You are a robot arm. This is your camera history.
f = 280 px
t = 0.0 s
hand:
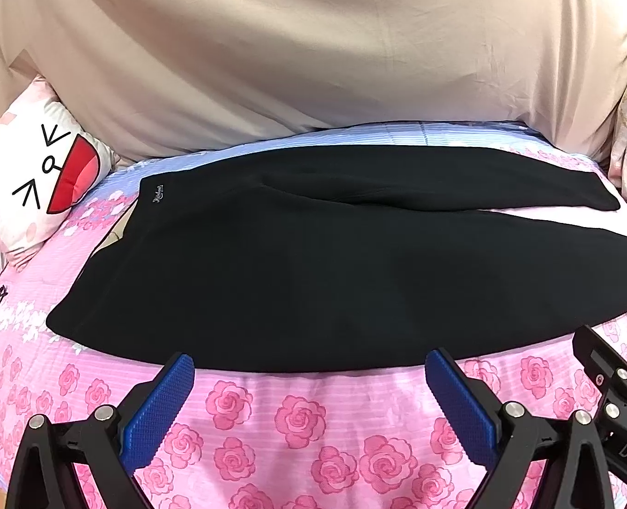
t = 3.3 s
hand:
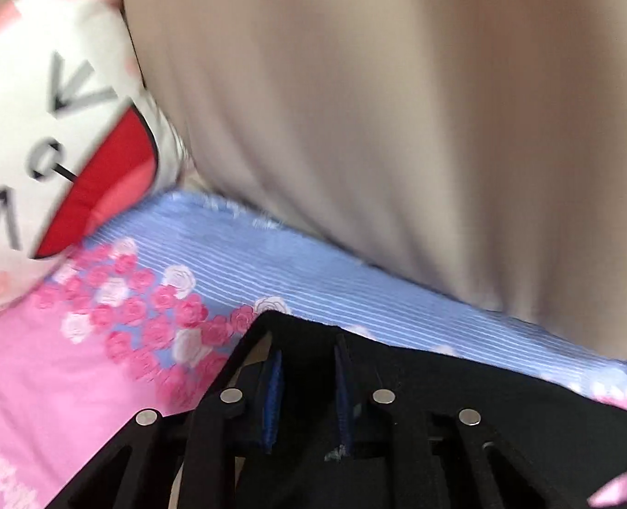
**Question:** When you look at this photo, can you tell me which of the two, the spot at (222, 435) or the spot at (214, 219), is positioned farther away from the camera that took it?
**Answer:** The spot at (214, 219).

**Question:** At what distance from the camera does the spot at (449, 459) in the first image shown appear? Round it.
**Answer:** 0.14 meters.

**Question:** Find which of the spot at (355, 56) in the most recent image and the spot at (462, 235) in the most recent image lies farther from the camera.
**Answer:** The spot at (462, 235) in the most recent image.

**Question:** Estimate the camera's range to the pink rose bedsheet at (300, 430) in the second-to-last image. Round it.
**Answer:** 0.17 meters.

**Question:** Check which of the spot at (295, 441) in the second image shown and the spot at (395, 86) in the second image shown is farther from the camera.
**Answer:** The spot at (395, 86) in the second image shown.

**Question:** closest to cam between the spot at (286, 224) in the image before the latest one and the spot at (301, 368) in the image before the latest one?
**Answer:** The spot at (301, 368) in the image before the latest one.

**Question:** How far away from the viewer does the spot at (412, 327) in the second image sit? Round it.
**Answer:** 0.29 meters.

